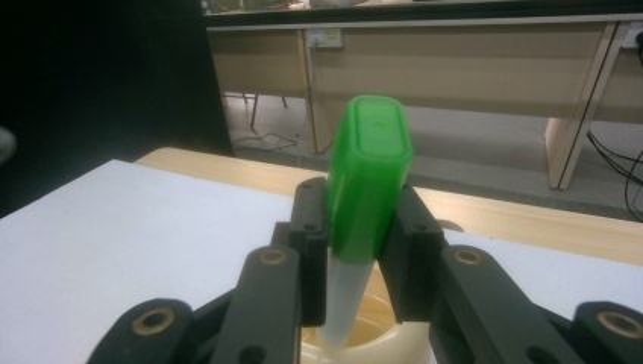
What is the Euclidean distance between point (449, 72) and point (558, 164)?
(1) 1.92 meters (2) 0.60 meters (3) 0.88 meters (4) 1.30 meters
2
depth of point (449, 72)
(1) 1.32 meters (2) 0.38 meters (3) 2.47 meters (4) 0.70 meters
1
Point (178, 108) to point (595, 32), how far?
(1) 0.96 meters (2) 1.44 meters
2
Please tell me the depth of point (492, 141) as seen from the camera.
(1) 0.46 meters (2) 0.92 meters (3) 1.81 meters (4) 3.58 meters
3
